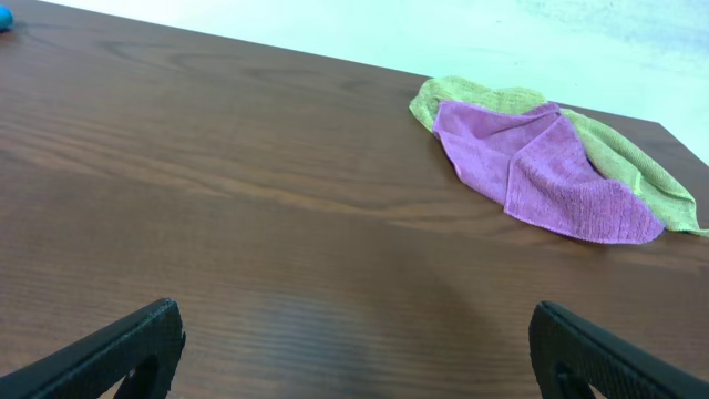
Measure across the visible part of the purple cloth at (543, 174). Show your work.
Real span ≈ 10.9 cm
Edges: (504, 209), (580, 142)
Span in pixels = sqrt((580 - 504)^2 + (209 - 142)^2) = 101 px
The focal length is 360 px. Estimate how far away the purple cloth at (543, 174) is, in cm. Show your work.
Distance = focal length * real span / span in pixels = 360 * 10.9 / 101 = 38.9 cm
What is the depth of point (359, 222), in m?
0.33
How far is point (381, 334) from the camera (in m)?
0.25
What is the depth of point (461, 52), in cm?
58.2
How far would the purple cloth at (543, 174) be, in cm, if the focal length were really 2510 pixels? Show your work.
Distance = focal length * real span / span in pixels = 2510 * 10.9 / 101 = 270.9 cm
